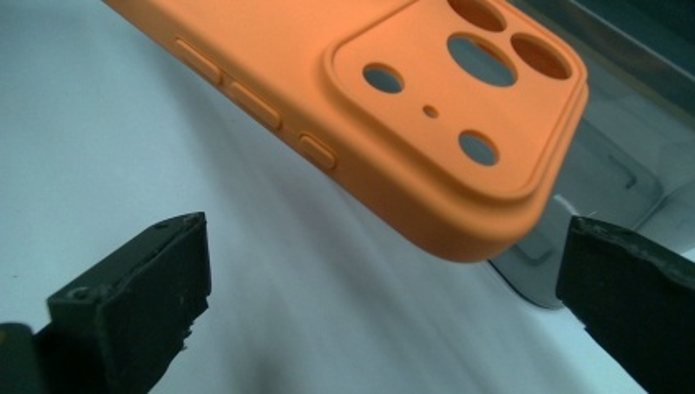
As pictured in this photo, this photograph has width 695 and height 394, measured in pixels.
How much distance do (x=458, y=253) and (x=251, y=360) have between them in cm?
8.6

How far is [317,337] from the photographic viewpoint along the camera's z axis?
12.6cm

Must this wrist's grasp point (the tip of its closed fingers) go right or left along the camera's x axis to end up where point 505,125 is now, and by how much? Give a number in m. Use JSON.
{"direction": "right", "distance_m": 0.022}

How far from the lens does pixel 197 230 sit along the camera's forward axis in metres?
0.074

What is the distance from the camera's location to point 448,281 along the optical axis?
15.1 centimetres

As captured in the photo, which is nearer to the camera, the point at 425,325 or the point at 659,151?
the point at 425,325

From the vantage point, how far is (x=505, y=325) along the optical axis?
14.5 centimetres

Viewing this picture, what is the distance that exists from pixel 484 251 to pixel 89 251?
0.433ft

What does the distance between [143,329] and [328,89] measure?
0.162 feet

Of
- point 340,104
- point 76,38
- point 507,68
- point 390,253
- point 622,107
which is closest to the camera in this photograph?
point 340,104

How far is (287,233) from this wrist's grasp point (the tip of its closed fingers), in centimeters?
4.9

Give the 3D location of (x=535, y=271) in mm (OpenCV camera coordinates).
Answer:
(86, 34, 162)

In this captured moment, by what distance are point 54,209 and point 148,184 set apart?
0.032 meters

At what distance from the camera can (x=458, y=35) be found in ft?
0.267

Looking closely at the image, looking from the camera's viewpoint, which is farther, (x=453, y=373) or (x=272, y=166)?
(x=272, y=166)

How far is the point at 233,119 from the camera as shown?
17.8 cm

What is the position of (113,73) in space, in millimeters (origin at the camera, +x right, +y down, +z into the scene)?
(-119, -63, 180)

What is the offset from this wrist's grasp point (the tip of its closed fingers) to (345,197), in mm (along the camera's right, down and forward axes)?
(-10, -6, 52)

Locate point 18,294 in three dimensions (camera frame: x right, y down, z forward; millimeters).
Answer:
(-105, 31, 113)

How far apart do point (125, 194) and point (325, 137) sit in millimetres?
117

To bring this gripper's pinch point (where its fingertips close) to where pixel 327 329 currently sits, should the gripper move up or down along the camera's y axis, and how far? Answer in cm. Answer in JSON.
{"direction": "down", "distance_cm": 4.1}

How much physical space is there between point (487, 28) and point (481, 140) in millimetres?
44

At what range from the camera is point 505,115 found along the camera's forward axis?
0.070 meters

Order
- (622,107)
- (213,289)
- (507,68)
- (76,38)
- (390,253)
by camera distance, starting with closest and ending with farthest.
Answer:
(507,68) < (213,289) < (390,253) < (76,38) < (622,107)

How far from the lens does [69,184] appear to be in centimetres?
13.9

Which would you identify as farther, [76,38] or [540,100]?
[76,38]

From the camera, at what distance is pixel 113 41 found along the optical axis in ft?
0.637
